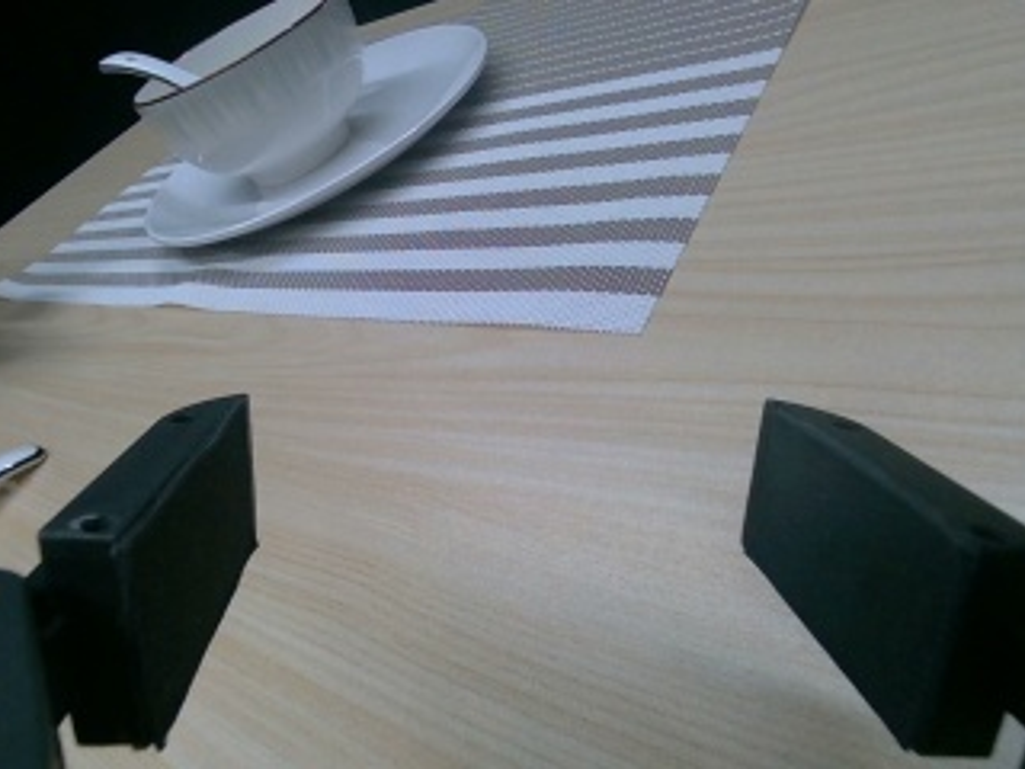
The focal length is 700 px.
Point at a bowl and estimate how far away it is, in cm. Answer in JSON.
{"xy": [251, 123], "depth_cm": 30.8}
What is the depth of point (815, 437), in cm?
8.1
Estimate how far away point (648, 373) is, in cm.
16.6
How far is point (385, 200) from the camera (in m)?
0.30
